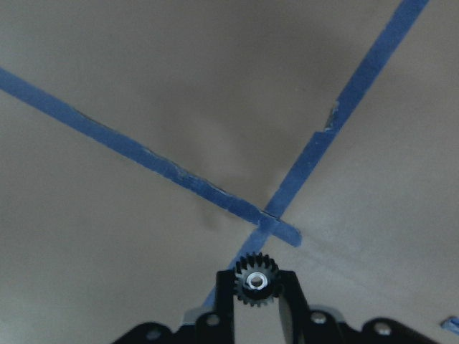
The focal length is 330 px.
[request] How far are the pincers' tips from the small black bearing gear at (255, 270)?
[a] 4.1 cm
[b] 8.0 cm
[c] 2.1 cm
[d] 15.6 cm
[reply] c
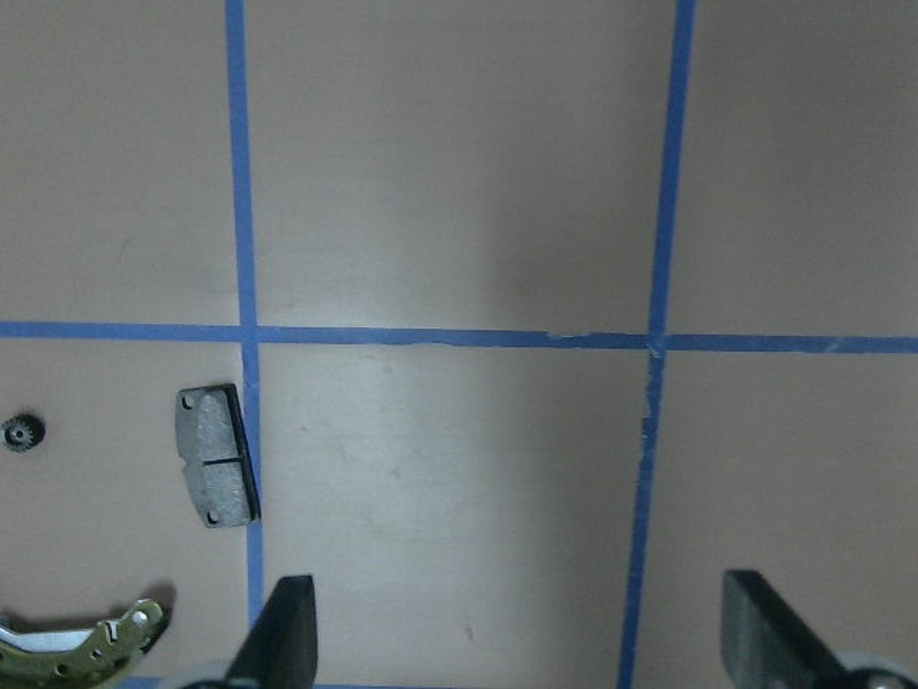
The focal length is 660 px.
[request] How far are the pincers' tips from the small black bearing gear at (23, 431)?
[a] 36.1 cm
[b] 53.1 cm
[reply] a
